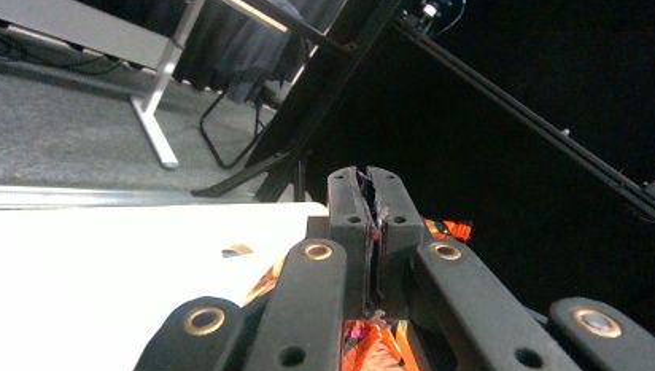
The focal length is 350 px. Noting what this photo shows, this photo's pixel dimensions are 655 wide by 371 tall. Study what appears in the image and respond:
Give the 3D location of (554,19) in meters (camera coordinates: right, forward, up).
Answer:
(0.696, 1.050, 0.508)

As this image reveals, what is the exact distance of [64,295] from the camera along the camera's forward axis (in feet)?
0.830

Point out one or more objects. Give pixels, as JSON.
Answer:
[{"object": "orange bag", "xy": [374, 354]}]

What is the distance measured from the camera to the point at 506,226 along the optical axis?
1154 mm

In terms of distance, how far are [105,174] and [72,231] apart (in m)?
1.080

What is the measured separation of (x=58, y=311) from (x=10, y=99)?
140.5 centimetres

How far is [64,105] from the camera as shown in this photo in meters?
1.362

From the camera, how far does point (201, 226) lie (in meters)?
0.401

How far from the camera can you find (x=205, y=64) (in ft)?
7.127

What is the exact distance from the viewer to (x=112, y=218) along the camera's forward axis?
33.6cm

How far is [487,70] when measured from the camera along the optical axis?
116.3 cm

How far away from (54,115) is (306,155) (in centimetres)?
96.7

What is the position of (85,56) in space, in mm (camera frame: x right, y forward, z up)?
(-1215, 1726, 646)

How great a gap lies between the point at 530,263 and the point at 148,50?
167.5cm

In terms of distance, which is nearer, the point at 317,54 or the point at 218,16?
the point at 317,54

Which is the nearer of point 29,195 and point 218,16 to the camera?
point 29,195

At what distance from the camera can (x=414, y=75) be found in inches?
52.30

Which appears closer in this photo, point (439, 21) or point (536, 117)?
point (536, 117)
